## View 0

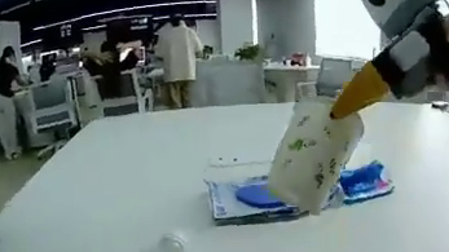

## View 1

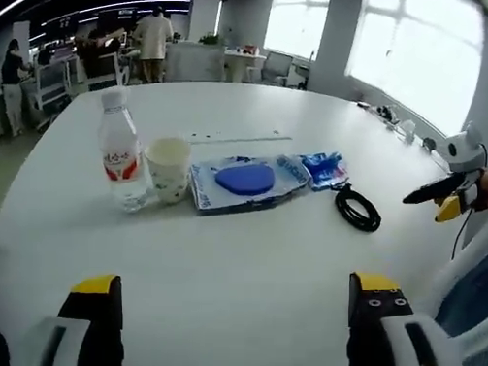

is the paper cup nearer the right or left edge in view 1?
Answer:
Left
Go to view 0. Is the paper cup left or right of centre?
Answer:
Right
